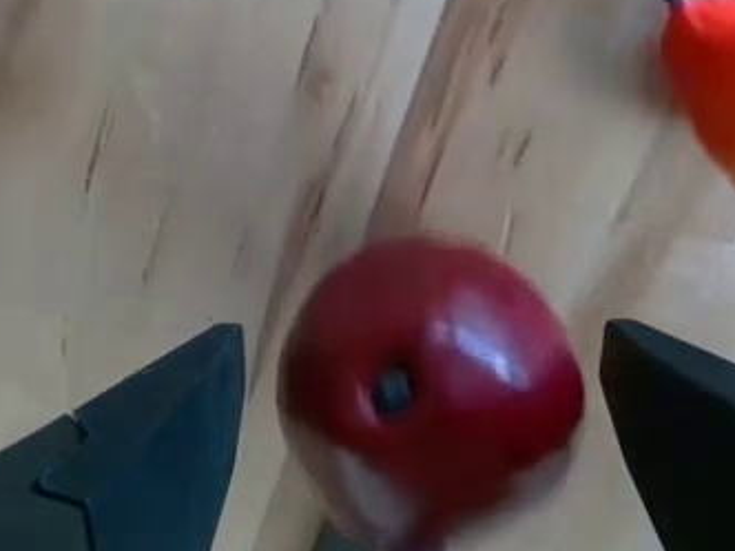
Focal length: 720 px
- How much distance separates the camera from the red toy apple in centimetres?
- About 9.3 cm
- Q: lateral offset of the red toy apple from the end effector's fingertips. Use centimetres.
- Left 0.3 cm
